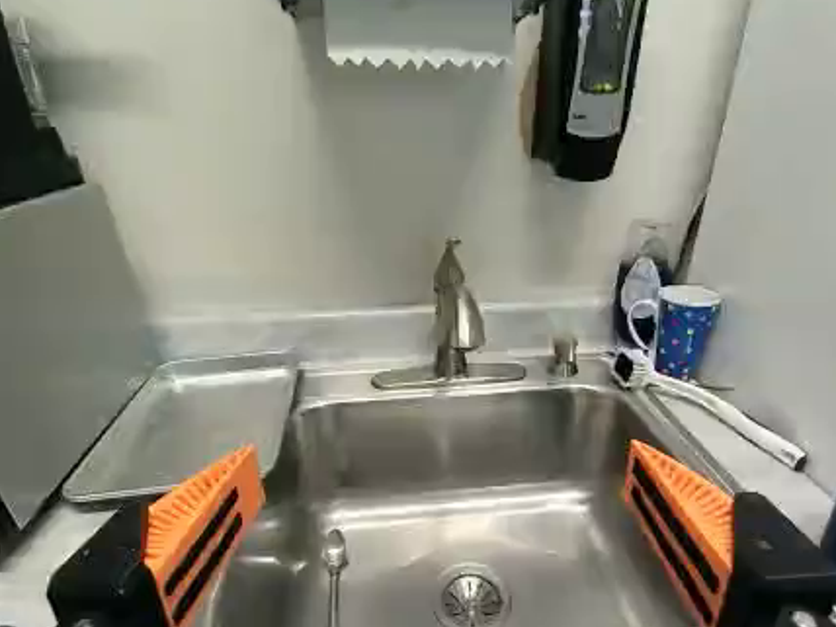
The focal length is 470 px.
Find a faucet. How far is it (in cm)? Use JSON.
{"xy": [458, 331], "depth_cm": 53.4}
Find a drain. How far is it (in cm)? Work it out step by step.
Position in the image: (471, 608)
Edges: (442, 591), (505, 612)
Apparent size = √((505 - 442)² + (612 - 591)²) = 66 px
Physical size ≈ 9.2 cm
Depth = focal length × physical size / apparent size = 470 × 9.2 / 66 = 65.5 cm
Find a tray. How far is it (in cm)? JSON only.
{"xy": [198, 409], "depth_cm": 72.3}
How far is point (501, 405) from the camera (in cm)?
76.2
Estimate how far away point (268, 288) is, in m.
0.79
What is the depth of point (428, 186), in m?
0.75
